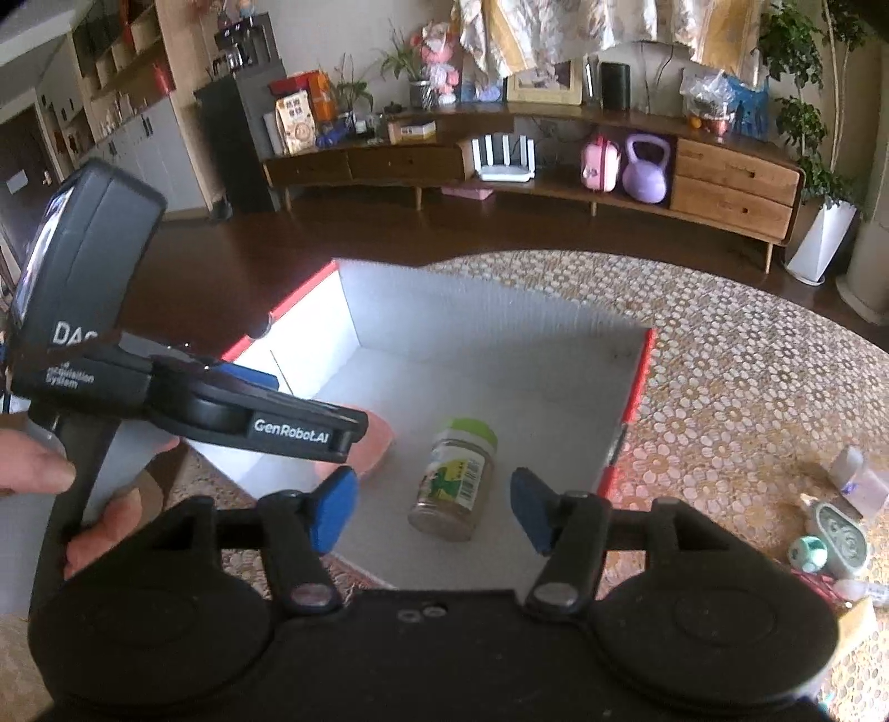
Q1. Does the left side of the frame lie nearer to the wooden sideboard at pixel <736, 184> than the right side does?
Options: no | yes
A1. no

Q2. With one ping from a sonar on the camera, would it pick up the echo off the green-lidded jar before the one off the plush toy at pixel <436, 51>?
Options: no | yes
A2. yes

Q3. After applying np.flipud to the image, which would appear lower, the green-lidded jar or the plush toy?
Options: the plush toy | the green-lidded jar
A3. the plush toy

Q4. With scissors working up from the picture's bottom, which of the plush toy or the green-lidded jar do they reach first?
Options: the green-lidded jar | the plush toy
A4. the green-lidded jar

